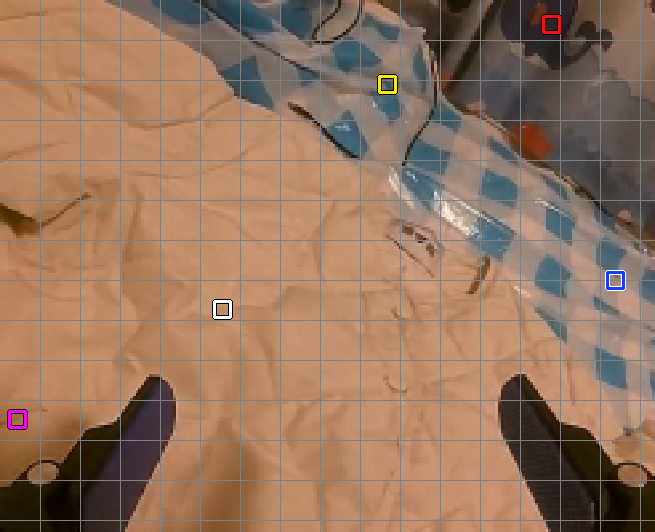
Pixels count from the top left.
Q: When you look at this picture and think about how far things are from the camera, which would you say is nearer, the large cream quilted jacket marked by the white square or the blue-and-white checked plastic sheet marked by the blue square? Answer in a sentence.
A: Between the large cream quilted jacket marked by the white square and the blue-and-white checked plastic sheet marked by the blue square, the one closer to the camera is the large cream quilted jacket.
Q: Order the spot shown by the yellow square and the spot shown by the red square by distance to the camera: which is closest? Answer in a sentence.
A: In the depth comparison of the spot shown by the yellow square and the spot shown by the red square, the closer one is the spot shown by the yellow square.
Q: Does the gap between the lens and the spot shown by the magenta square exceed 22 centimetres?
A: No.
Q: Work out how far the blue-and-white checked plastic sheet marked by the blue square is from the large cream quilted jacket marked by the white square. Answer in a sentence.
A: The real-world distance between the blue-and-white checked plastic sheet marked by the blue square and the large cream quilted jacket marked by the white square is approximately 59.5 centimetres.
